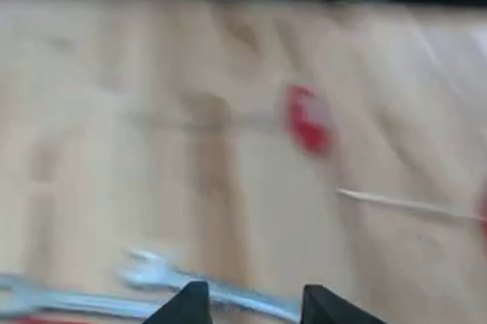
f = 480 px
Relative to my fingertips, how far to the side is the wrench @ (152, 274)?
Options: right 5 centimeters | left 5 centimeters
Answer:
left 5 centimeters
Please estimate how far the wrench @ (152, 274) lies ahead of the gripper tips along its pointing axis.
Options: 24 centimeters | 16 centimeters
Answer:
16 centimeters
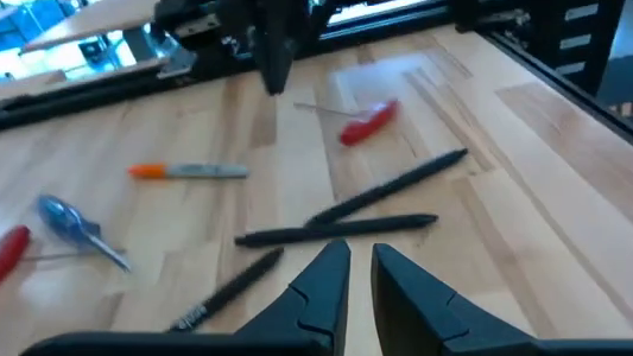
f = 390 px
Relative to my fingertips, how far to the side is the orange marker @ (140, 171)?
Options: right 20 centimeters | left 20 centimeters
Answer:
left 20 centimeters
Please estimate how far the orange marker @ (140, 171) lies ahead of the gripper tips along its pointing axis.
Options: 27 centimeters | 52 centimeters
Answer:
27 centimeters
